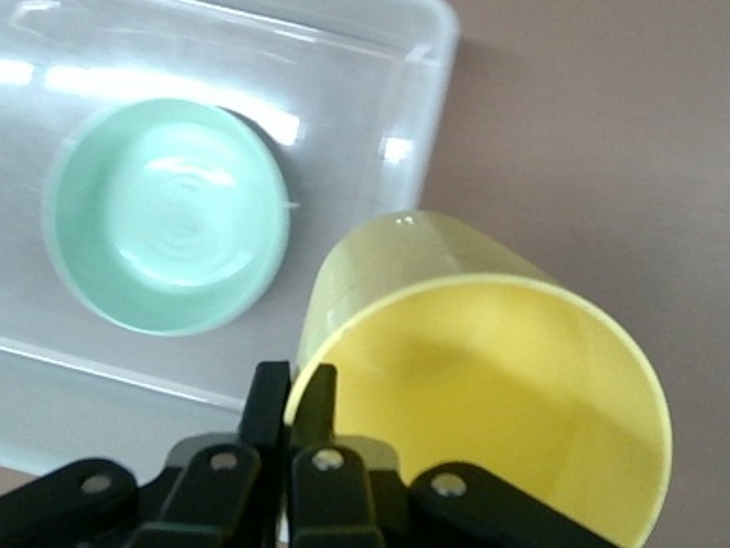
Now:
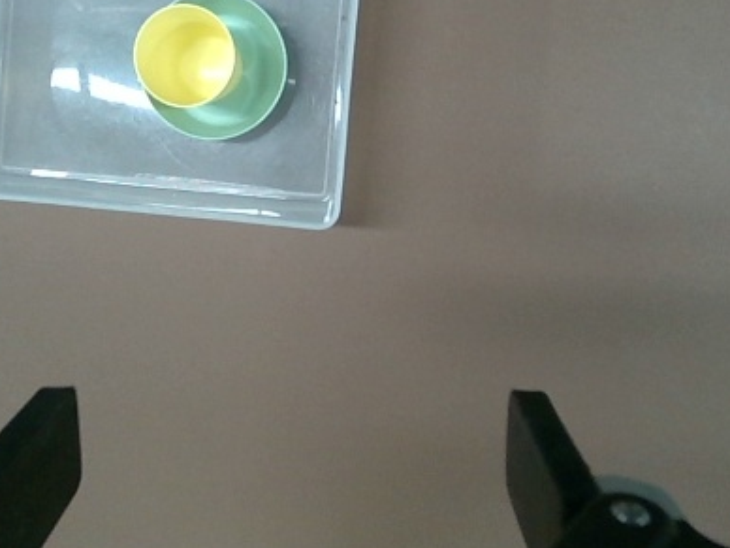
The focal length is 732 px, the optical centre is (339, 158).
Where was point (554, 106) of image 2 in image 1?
[677, 338]
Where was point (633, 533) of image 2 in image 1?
on the gripper
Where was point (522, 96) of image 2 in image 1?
[632, 316]
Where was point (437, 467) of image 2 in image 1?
out of view
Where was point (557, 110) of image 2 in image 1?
[682, 344]
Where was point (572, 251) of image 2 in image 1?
out of view
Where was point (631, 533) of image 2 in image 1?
on the gripper
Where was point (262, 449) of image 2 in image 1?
out of view
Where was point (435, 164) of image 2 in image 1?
hidden
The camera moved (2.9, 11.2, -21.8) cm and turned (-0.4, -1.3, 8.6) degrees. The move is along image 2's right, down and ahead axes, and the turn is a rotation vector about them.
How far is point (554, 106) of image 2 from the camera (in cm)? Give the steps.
In image 1: (677, 338)
Lens distortion: small
Corrected for the turn = (677, 338) rotated by (0.4, 1.3, -8.6) degrees = (720, 280)
Shift in y = 280 - 106 = 174 px
Pixels from centre = 280 - 158 = 122 px
Depth = (focal length · move down - pixels from centre · move ahead) / shift = (732 · 11.2 - 122 · (-21.8)) / 174 = (8198.4 - (-2659.6)) / 174 = 10858 / 174 = 62.4 cm
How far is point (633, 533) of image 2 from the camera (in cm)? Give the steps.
In image 1: it moves with the camera, so can't triangulate
Depth by eye ≈ 10.0 cm
